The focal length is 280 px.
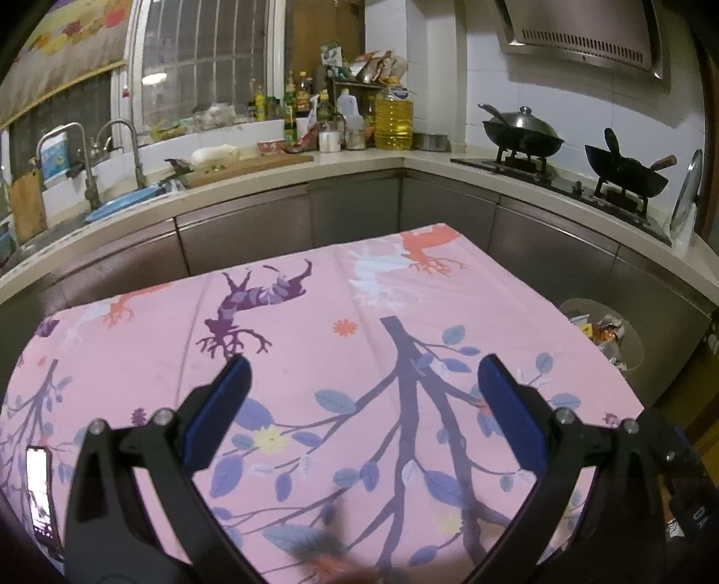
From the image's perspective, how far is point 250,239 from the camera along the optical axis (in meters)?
0.687

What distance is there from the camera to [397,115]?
39.44 inches

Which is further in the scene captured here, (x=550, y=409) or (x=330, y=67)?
(x=330, y=67)

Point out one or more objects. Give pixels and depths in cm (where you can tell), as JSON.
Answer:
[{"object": "pink floral tablecloth", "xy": [315, 342], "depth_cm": 33.6}, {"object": "phone", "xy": [39, 499]}, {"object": "bin", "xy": [629, 346]}]

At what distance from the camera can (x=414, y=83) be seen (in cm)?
106.3

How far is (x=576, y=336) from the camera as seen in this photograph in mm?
320

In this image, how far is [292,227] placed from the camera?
0.759 meters

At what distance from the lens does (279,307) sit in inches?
15.39

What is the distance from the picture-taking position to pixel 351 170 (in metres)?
0.797

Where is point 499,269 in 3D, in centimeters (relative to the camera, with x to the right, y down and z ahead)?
(25.0, -2.9, 47.0)

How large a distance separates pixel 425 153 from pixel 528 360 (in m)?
0.958

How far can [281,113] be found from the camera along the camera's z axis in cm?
103.9

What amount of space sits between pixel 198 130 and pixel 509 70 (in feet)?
4.508

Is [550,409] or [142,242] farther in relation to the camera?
[142,242]

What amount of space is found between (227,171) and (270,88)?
0.713 m

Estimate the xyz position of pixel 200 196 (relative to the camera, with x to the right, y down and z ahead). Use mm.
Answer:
(-380, -206, 544)

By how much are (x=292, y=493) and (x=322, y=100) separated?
4.196ft

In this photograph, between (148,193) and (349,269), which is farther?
(148,193)
